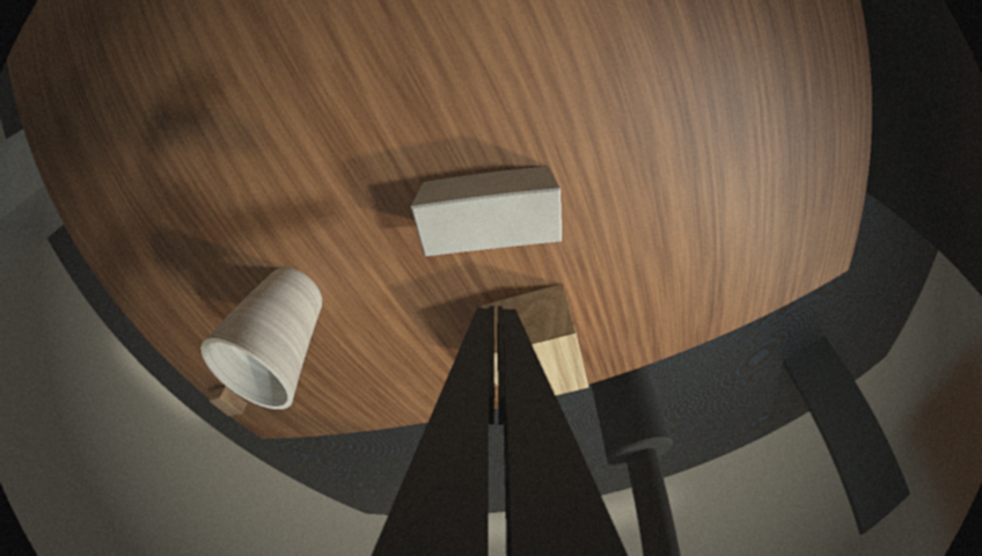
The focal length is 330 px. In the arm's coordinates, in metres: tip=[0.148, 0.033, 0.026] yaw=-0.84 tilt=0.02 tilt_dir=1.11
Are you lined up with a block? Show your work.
Block: pixel (489, 211)
Going straight down, the gripper lands at: (494, 227)
Error right in the image ≈ -0.003 m
Error up in the image ≈ 0.008 m
Image right, in the arm's axes = (cos(yaw), sin(yaw)) = (cos(-0.84), sin(-0.84)) = (0.667, -0.745)
Image up, in the arm's axes = (-sin(yaw), cos(yaw)) = (0.745, 0.667)
Move = error right × image right + error up × image up = -0.003 × (0.667, -0.745) + 0.008 × (0.745, 0.667) = (0.004, 0.008) m
New position = tip + move = (0.148, 0.033) + (0.004, 0.008) = (0.152, 0.041) m
Distance to move = √(0.004² + 0.008²) = 0.009 m
Lined up (within 0.02 m)? 0.009 < 0.02, so yes
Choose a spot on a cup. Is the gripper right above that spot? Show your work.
Cup: pixel (268, 338)
Going straight down, the gripper lands at: (494, 227)
Error right in the image ≈ -0.126 m
Error up in the image ≈ -0.049 m
Image right, in the arm's axes = (cos(yaw), sin(yaw)) = (cos(-0.84), sin(-0.84)) = (0.667, -0.745)
Image up, in the arm's axes = (-sin(yaw), cos(yaw)) = (0.745, 0.667)
Move = error right × image right + error up × image up = -0.126 × (0.667, -0.745) + (-0.049) × (0.745, 0.667) = (-0.121, 0.061) m
New position = tip + move = (0.148, 0.033) + (-0.121, 0.061) = (0.027, 0.094) m
Distance to move = √((-0.121)² + 0.061²) = 0.136 m
Lined up (within 0.02 m)? 0.136 ≥ 0.02, so no
